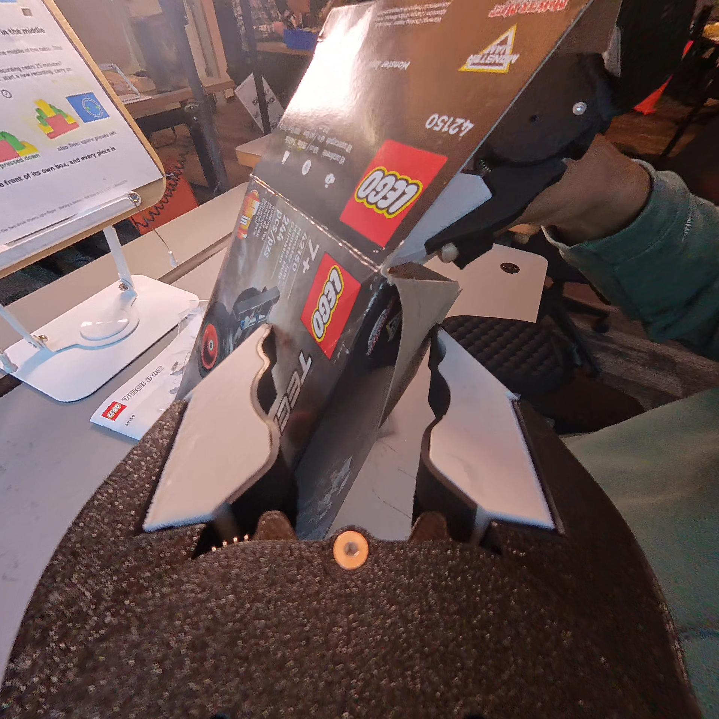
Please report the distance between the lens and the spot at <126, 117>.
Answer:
36.6 cm
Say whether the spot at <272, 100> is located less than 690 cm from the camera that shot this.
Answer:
Yes
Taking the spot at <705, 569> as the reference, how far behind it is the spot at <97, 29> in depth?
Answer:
117.7 cm
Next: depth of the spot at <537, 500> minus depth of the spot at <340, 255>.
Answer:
-5.2 cm
